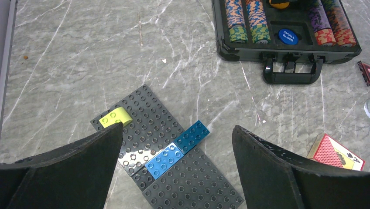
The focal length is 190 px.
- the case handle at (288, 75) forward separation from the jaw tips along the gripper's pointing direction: 24.2 centimeters.
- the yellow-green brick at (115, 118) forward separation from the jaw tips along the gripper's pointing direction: 11.3 centimeters.
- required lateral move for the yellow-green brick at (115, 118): Left.
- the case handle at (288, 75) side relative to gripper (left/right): Right.
